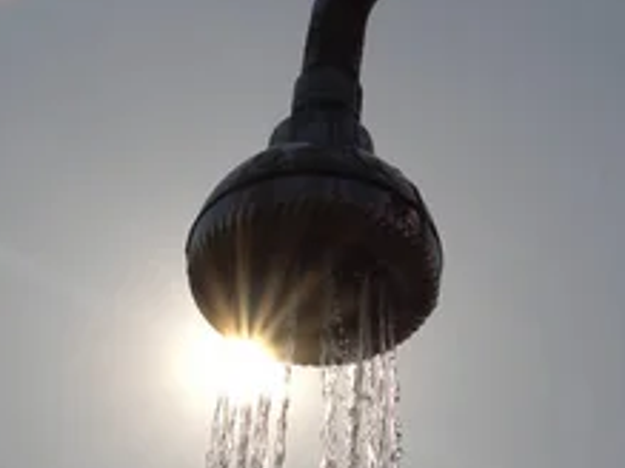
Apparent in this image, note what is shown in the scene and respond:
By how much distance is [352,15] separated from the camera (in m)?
3.54

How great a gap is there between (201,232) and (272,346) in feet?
1.09

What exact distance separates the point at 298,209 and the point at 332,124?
0.31m

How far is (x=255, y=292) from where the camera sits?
11.3 feet

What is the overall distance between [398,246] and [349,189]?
0.16m

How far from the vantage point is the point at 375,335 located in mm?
3596

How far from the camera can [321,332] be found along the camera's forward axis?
11.7 ft

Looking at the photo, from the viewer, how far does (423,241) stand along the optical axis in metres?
3.44

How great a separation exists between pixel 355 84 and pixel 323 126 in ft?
0.61

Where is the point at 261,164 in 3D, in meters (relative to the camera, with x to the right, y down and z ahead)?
(-0.11, -0.15, 3.43)

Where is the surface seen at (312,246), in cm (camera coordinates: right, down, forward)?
(0, 3, 334)

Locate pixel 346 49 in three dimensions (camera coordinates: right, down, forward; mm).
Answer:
(74, -401, 3609)

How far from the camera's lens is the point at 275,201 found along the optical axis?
333 cm

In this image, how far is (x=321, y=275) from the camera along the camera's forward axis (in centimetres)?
340

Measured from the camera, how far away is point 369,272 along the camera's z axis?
342 cm

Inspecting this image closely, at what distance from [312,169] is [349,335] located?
0.43 metres

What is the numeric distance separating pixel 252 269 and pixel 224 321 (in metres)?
0.18

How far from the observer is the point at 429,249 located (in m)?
3.46
